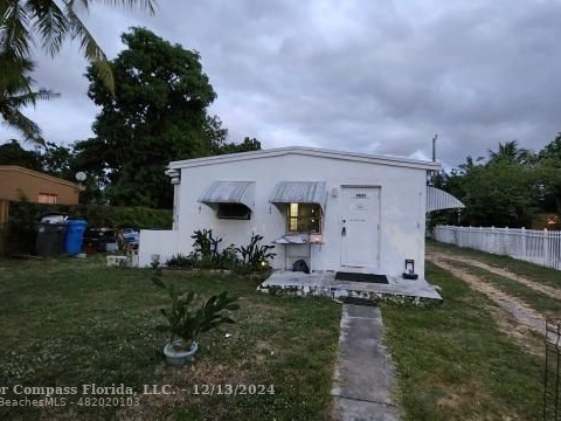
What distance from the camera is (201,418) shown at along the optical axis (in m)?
2.72

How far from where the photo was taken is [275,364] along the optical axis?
3.63 metres

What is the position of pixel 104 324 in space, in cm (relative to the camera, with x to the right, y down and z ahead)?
(-235, 153, 480)

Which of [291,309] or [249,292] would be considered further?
[249,292]

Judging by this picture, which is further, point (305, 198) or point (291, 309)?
point (305, 198)

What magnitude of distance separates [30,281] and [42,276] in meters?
0.56

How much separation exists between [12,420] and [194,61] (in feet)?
72.7

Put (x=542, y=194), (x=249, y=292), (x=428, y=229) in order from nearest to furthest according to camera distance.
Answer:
(x=249, y=292), (x=542, y=194), (x=428, y=229)

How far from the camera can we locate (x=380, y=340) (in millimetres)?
4346

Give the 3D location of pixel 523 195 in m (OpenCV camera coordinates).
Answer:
(14.78, -0.89, 20.78)

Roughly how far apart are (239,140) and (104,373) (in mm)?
30143

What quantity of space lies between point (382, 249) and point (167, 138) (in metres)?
16.0

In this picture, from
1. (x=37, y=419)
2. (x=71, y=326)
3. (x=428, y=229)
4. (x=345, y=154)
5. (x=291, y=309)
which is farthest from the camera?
(x=428, y=229)

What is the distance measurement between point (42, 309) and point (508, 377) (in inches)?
250

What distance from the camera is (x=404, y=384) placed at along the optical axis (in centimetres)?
325

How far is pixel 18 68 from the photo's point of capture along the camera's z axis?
7.21 metres

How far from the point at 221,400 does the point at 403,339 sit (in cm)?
252

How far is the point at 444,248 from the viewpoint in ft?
62.1

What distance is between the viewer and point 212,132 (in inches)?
1194

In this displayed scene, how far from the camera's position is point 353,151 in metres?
8.16

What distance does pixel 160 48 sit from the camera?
67.7ft

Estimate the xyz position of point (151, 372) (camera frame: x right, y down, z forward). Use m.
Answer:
(-1.23, 1.55, 3.40)

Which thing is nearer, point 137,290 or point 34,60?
point 137,290
